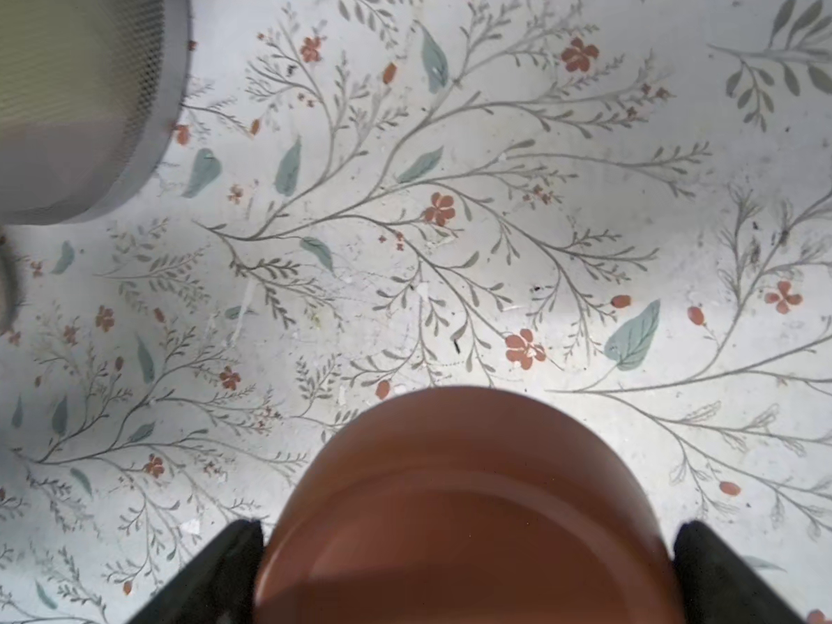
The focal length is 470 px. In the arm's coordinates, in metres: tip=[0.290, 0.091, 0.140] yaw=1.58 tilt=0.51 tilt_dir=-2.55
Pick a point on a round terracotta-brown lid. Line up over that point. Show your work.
Round terracotta-brown lid: pixel (470, 567)
Spot straight below the gripper: (475, 550)
Offset right in the image ≈ 0.003 m
Offset up in the image ≈ 0.007 m (as if seen from straight overhead; perspective puts the point's pixel below the landing spot)
Image right, in the arm's axes = (cos(yaw), sin(yaw)) = (cos(1.58), sin(1.58)) = (-0.009, 1.000)
Image up, in the arm's axes = (-sin(yaw), cos(yaw)) = (-1.000, -0.009)
Move = offset right × image right + offset up × image up = 0.003 × (-0.009, 1.000) + 0.007 × (-1.000, -0.009) = (-0.007, 0.003) m
Goal = tip + move = (0.290, 0.091) + (-0.007, 0.003) = (0.283, 0.094) m
Length of the move = √((-0.007)² + 0.003²) = 0.008 m
Lined up to begin with (within 0.02 m)? 0.008 < 0.02, so yes
